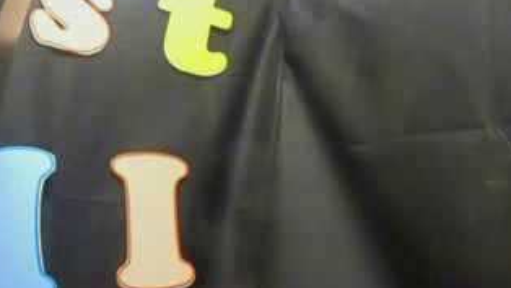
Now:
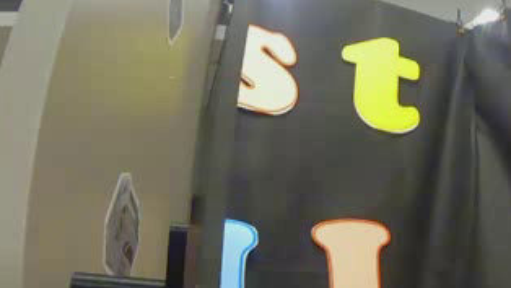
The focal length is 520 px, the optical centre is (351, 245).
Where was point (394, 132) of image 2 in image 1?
[201, 75]
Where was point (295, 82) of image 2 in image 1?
[108, 26]
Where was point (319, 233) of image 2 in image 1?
[118, 164]
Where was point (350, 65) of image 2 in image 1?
[165, 14]
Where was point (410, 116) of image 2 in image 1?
[218, 61]
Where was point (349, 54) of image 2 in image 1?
[165, 3]
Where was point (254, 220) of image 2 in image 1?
[55, 149]
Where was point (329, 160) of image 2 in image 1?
[134, 98]
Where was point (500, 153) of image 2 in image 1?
[300, 96]
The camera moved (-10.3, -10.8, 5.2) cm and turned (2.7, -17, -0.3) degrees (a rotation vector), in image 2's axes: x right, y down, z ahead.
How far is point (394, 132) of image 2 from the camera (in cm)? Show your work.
In image 1: (201, 75)
Lens distortion: too large to triangulate
Estimated depth ≈ 115.9 cm
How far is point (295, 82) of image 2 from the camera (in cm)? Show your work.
In image 1: (108, 26)
Lens distortion: too large to triangulate
Estimated depth ≈ 107.0 cm
